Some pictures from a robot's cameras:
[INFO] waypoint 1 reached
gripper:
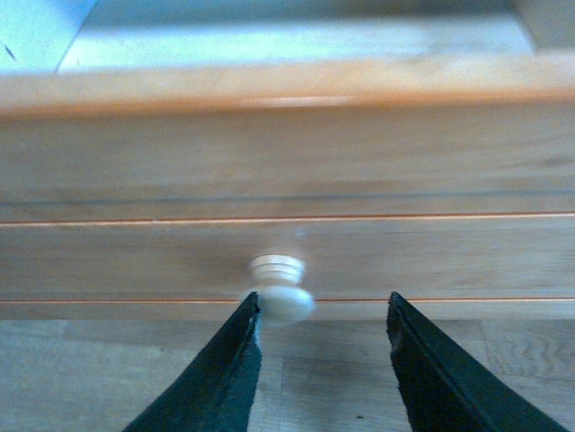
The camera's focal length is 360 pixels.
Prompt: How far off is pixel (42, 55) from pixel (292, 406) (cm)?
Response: Approximately 38.9 cm.

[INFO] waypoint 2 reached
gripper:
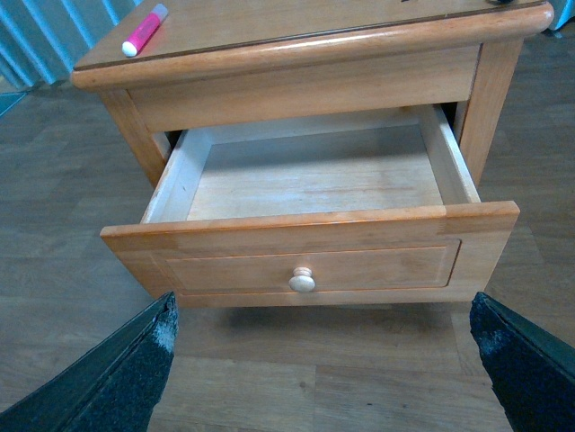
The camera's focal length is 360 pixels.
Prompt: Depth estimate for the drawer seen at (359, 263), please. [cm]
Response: Approximately 33.7 cm.

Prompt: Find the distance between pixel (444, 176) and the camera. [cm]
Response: Approximately 41.4 cm.

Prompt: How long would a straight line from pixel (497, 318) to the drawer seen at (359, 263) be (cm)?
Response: Approximately 25.0 cm.

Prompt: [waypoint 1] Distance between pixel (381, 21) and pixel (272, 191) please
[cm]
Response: Approximately 24.2 cm.

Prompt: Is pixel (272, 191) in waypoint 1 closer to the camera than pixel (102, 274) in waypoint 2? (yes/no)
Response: Yes.

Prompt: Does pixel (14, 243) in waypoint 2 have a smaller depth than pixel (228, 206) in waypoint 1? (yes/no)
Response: No.

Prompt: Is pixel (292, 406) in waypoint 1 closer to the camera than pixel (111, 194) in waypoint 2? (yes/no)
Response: Yes.

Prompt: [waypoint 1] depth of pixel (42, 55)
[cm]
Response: Approximately 23.6 cm.

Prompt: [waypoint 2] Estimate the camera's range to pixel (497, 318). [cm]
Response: Approximately 8.7 cm.

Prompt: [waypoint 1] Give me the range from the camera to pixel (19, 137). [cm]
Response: Approximately 8.1 cm.

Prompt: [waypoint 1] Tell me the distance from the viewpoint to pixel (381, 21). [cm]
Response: Approximately 26.6 cm.

